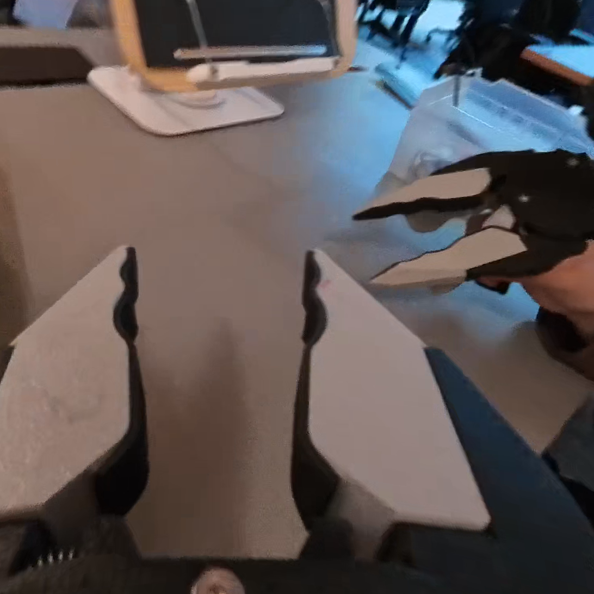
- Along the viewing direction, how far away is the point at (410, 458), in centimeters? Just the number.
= 7.4
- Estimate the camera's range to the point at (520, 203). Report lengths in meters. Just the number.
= 0.336
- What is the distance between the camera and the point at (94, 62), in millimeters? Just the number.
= 542
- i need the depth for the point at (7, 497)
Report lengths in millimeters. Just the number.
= 58
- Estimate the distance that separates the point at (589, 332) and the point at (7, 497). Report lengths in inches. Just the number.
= 17.9
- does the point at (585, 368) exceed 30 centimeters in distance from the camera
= yep
